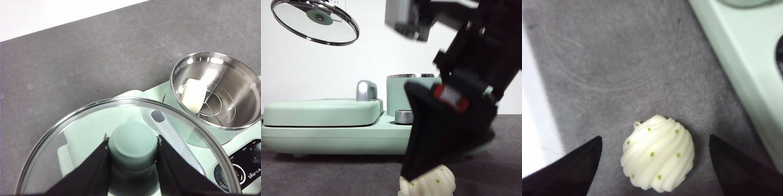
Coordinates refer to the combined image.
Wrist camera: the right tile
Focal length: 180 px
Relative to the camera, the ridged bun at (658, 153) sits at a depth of 12.7 centimeters.
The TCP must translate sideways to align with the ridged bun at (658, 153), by 0.1 centimeters right.
